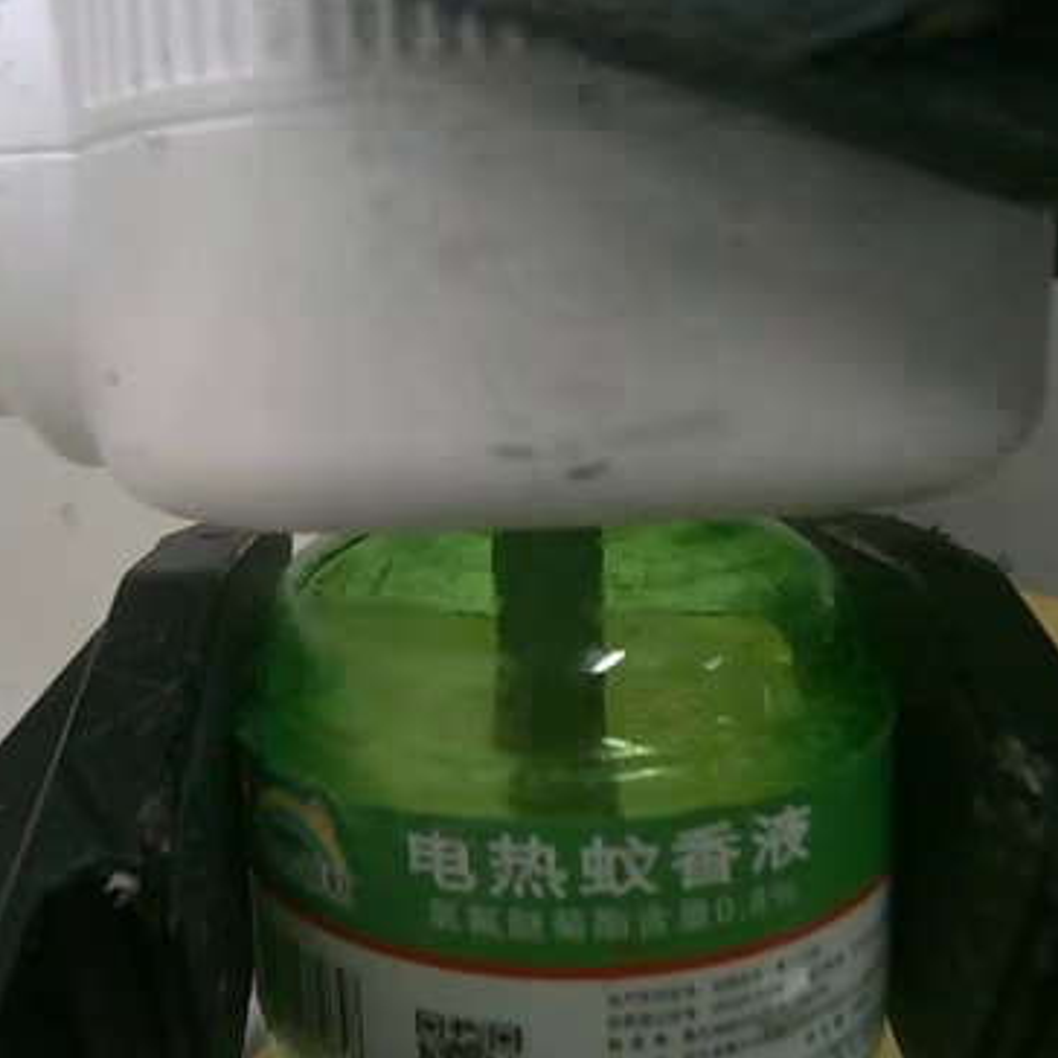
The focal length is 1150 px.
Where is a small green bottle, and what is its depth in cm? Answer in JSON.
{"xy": [571, 861], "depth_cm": 5.8}
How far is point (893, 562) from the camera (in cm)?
7.5
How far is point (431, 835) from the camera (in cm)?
5.9
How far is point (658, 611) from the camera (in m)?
0.066
